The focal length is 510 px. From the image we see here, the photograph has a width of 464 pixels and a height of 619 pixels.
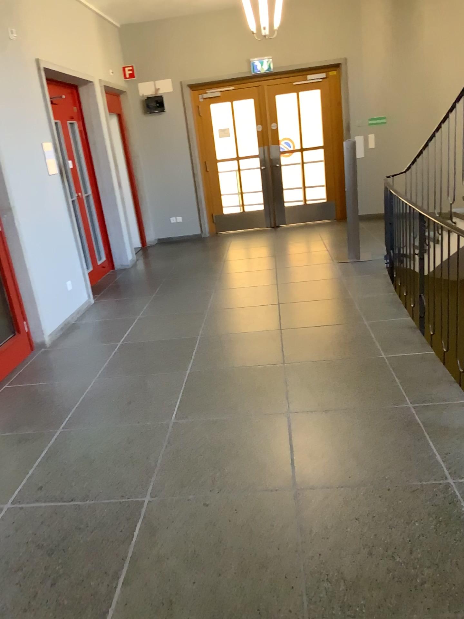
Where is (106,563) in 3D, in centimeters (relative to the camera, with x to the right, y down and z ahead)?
(-50, 104, 205)

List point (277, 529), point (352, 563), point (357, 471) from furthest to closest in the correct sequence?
point (357, 471) > point (277, 529) > point (352, 563)

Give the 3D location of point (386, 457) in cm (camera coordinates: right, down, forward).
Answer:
(75, 75, 249)

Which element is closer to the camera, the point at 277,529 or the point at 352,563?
the point at 352,563

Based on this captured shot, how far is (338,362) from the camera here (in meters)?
3.55

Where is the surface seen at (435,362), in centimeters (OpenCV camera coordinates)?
(134, 39, 338)

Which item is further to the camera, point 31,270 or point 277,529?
point 31,270

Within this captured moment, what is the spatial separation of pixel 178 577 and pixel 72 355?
8.71 ft

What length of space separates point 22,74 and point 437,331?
3960 mm

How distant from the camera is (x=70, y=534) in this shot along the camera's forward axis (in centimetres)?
224

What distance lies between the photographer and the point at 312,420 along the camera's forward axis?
288 cm

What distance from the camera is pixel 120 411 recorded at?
128 inches

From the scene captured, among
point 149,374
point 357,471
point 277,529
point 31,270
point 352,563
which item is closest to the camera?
point 352,563

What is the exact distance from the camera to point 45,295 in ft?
15.1

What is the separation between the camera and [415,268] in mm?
3818

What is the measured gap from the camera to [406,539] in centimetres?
199

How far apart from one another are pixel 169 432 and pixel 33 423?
93cm

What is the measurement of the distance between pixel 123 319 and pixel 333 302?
1995 millimetres

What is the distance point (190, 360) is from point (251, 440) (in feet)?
3.96

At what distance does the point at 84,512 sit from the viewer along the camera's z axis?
2.36m

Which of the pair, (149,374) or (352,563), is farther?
(149,374)

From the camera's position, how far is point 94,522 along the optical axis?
90.2 inches

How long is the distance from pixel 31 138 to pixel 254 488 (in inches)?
147
